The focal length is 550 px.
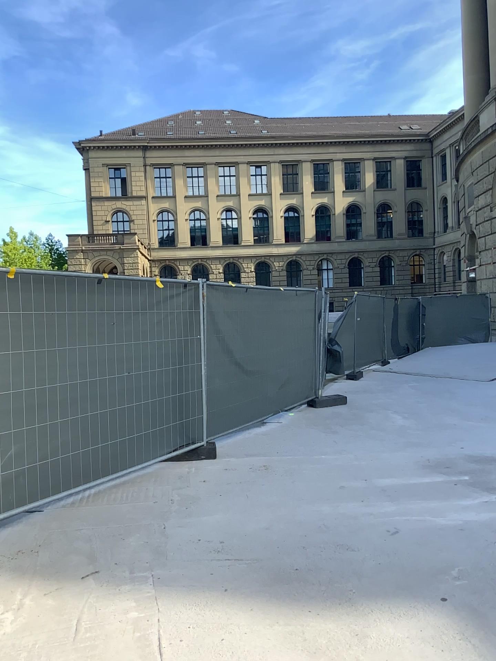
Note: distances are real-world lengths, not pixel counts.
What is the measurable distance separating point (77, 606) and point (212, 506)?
1.62m

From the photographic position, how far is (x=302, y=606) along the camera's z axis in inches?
117

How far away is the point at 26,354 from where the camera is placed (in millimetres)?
4496

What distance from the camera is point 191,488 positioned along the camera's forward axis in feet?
16.1

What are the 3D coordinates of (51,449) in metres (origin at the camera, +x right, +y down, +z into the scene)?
(-1.62, 1.05, 4.56)

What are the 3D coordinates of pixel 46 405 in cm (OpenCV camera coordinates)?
(-168, 69, 459)

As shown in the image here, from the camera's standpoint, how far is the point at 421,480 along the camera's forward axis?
4965 millimetres

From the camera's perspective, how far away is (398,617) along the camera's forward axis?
113 inches

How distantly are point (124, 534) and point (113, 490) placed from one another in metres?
0.97

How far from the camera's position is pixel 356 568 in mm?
3393

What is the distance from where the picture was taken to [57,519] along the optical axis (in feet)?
13.8

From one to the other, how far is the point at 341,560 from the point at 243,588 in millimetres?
707

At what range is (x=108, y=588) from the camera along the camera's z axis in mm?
3184

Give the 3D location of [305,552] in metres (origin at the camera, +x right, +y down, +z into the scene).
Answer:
(0.38, 1.51, 3.62)

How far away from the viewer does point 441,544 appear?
3.71m
